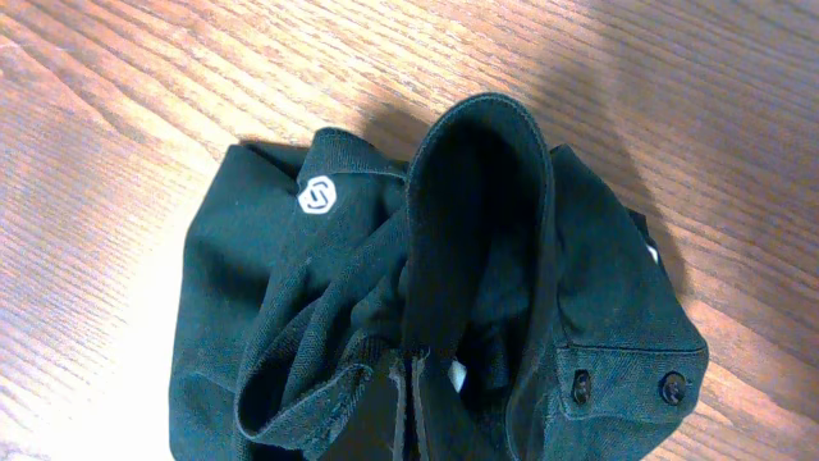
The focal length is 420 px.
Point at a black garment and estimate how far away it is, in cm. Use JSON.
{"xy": [376, 268], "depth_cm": 15.4}
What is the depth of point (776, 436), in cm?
21.6
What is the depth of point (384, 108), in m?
0.229
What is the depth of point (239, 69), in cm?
23.4
